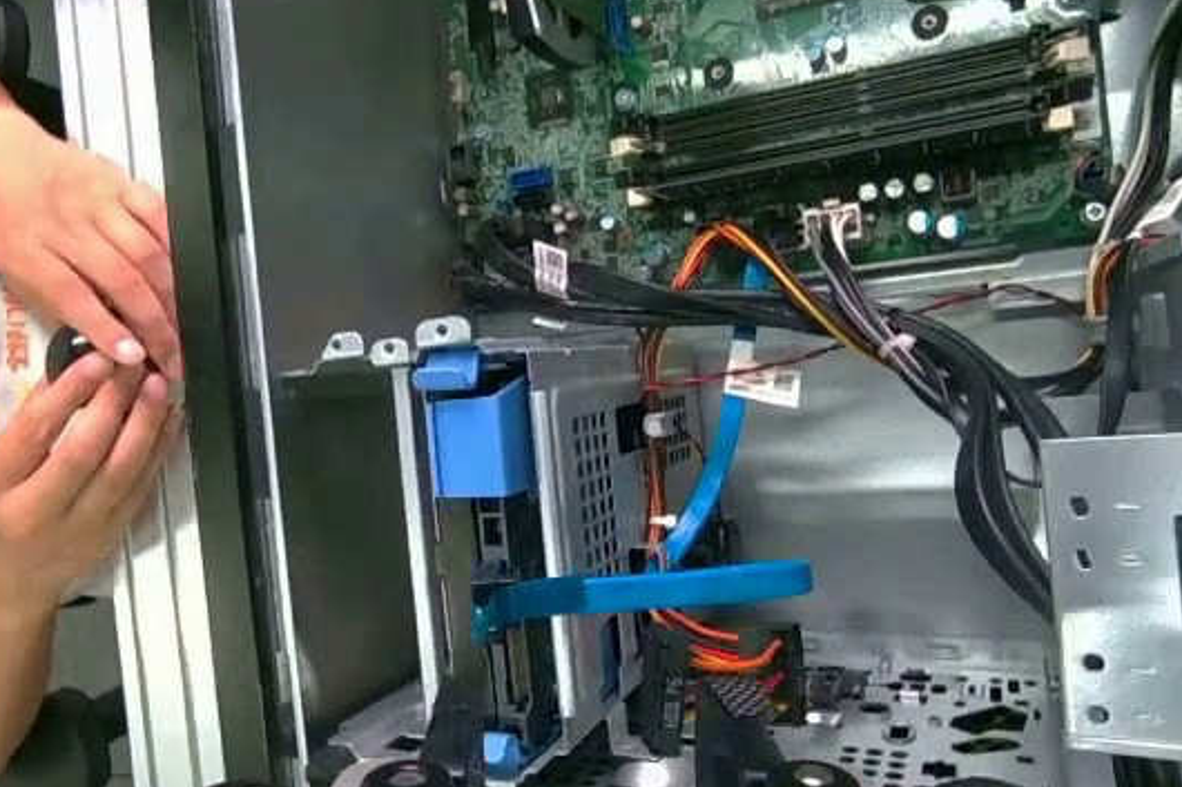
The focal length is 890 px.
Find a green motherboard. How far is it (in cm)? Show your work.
Location: (837, 16)
Edge pixels: (451, 53), (1096, 53)
Size in pixels = 1096 - 451 = 645 px
Actual size ≈ 24.6 cm
Distance = focal length × actual size / size in pixels = 890 × 24.6 / 645 = 33.9 cm
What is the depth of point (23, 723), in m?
0.597
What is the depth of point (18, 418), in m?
0.453
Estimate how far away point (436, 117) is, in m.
0.381
